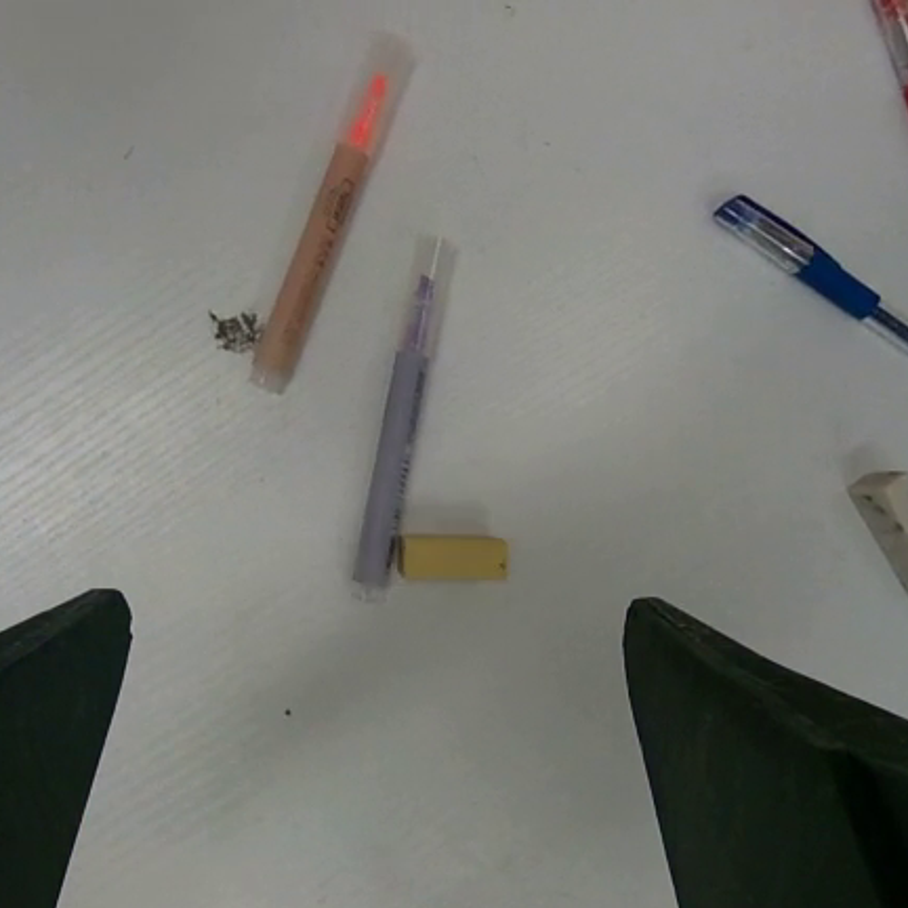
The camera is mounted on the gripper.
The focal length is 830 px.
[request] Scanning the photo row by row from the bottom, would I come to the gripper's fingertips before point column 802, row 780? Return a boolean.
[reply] False
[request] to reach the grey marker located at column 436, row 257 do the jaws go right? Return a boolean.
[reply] True
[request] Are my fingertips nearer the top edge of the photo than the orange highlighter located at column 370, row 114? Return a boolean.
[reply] False
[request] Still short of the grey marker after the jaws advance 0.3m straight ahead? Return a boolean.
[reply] False
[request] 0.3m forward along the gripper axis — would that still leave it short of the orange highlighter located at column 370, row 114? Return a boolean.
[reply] False
